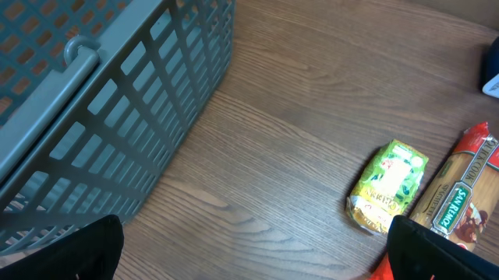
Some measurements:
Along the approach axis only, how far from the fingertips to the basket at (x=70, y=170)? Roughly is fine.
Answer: 0.08 m along the approach axis.
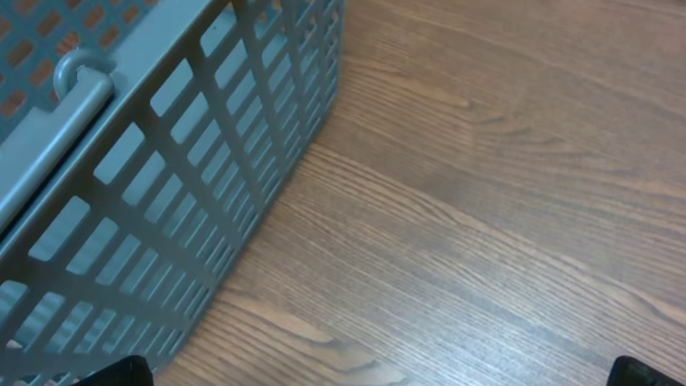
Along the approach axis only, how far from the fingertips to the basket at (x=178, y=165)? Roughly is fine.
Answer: 0.14 m along the approach axis.
